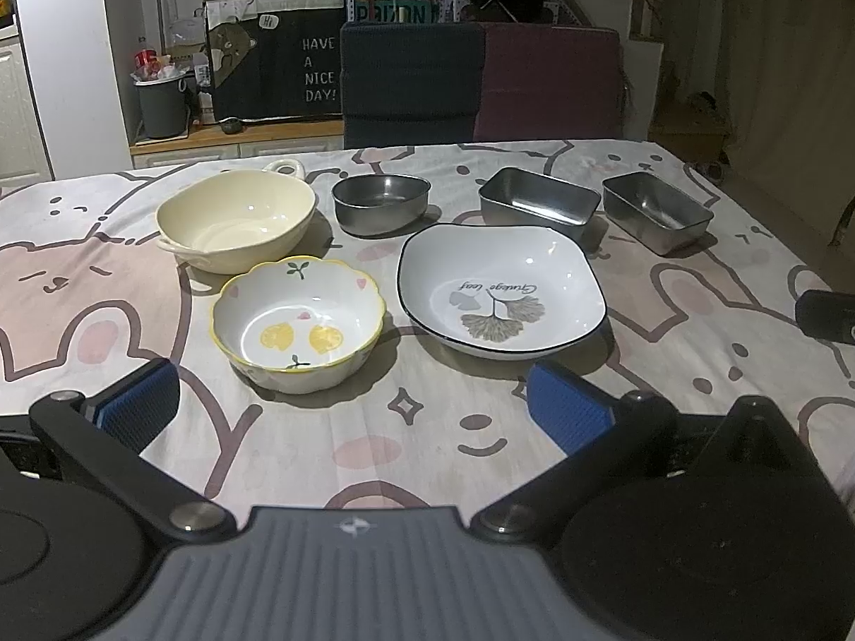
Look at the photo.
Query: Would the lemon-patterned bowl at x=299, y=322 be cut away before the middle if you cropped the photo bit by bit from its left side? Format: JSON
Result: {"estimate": "yes"}
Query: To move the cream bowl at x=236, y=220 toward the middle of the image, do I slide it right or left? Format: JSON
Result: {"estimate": "right"}
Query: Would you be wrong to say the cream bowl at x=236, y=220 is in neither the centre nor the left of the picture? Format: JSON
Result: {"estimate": "yes"}
